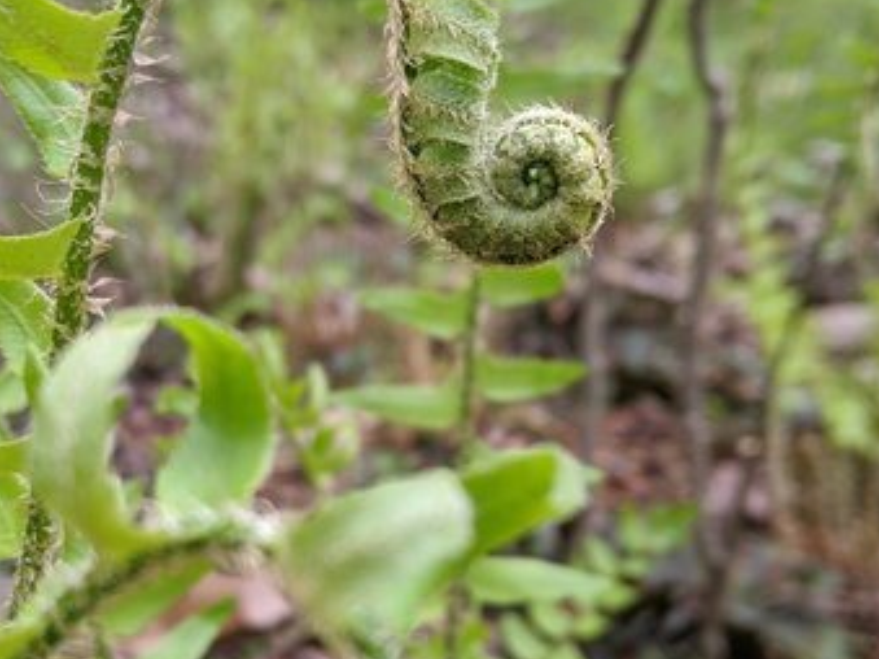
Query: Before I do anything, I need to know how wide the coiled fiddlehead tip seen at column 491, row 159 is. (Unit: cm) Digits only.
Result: 2.2
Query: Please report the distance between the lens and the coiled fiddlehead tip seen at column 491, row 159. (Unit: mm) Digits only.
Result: 250
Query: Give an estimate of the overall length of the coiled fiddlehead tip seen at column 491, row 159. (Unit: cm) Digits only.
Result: 3.6
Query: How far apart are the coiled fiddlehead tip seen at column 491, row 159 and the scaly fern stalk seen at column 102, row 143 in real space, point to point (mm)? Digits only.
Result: 49
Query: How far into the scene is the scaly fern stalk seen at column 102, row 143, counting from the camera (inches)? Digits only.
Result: 10.1
